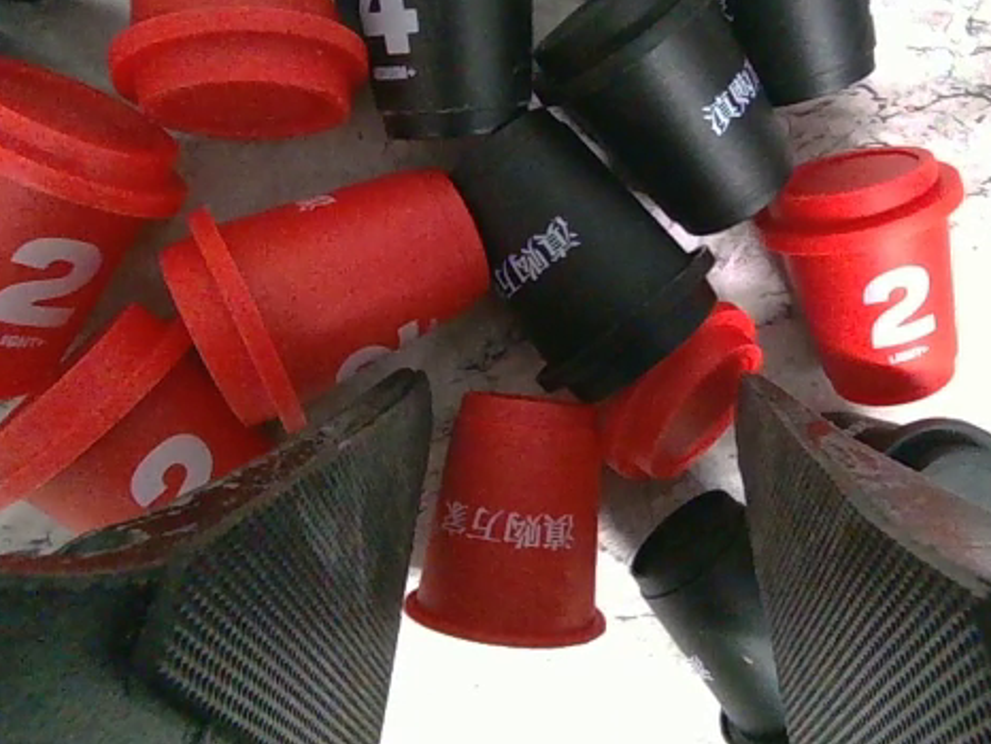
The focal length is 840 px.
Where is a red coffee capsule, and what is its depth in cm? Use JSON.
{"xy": [855, 222], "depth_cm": 14.0}
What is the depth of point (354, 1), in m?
0.13
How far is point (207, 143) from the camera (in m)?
0.14
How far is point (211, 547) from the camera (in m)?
0.07
